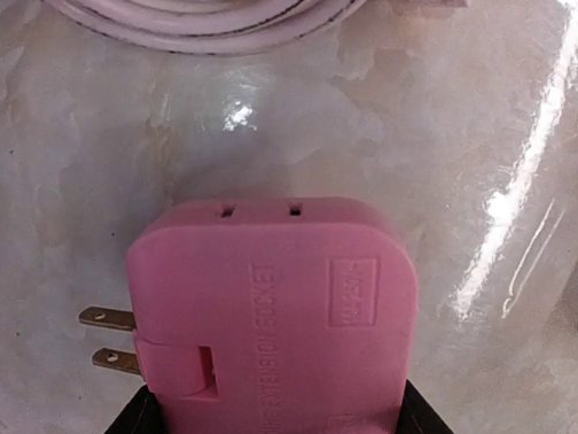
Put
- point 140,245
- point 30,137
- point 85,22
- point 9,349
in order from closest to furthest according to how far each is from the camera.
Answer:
point 140,245
point 85,22
point 30,137
point 9,349

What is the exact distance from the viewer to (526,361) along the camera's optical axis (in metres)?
0.14

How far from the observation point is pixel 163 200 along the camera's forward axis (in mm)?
122

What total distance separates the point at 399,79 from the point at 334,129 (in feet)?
0.08

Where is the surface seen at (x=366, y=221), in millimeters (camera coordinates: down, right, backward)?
(1, 13, -68)

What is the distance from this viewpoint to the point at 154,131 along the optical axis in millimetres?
116

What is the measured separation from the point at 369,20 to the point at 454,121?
0.130 feet

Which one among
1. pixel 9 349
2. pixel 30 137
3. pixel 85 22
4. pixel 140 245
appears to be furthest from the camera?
pixel 9 349

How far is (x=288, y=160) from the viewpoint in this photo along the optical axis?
11.9 cm

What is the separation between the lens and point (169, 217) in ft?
0.24

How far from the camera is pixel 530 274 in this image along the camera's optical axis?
130 mm

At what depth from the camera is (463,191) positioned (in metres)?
0.12

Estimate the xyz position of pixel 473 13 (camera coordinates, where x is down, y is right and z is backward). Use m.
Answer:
(-0.062, 0.058, -0.105)

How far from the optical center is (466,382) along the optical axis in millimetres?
143

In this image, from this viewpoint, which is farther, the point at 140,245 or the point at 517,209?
the point at 517,209

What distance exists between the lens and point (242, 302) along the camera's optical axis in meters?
0.07

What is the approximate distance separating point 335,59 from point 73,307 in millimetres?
125

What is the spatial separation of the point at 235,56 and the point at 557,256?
5.20 inches

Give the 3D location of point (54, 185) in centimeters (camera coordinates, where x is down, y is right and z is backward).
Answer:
(-1.0, -7.9, -12.1)

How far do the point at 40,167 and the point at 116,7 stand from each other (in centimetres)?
6.1

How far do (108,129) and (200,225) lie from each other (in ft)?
0.23

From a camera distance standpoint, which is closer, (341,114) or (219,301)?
(219,301)

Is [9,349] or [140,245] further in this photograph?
[9,349]
